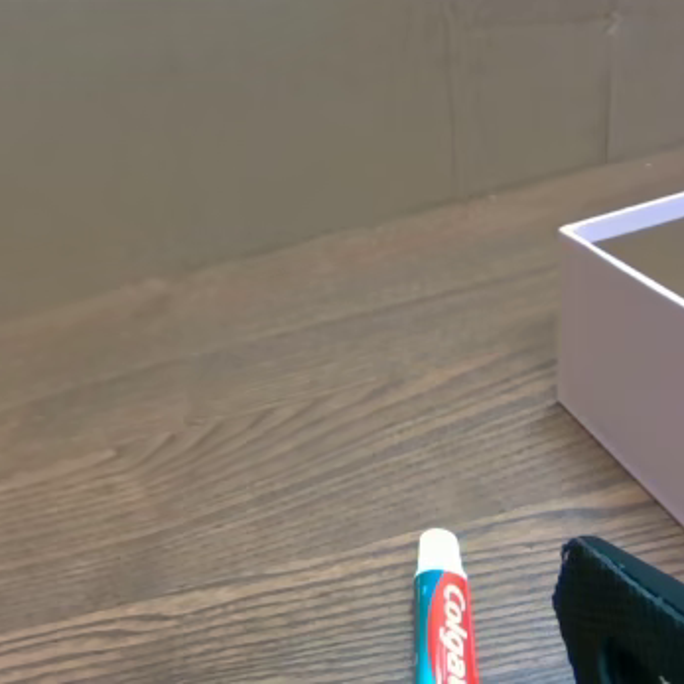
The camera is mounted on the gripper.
Relative to the jaws, the side-to-side position of the toothpaste tube is 75 mm to the right.
Ignoring sideways offset, the toothpaste tube is ahead of the fingertips along the approach axis by 107 mm.
Judging by the wrist camera, the tool tip reaches alignment with the toothpaste tube by moving down.
